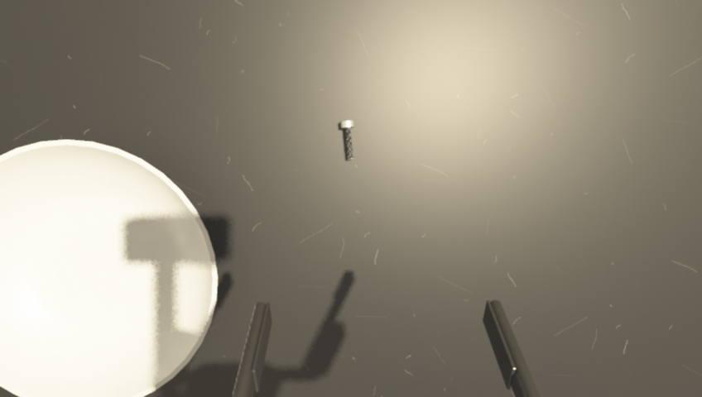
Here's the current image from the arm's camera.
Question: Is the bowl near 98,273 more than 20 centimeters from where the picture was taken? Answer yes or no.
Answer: yes

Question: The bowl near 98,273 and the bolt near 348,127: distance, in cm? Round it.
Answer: 20 centimeters

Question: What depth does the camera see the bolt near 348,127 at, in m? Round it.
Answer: 0.30 meters

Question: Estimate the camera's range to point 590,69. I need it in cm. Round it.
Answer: 31 centimeters

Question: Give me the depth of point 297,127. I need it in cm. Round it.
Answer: 30 centimeters

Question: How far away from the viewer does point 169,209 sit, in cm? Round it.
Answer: 29 centimeters

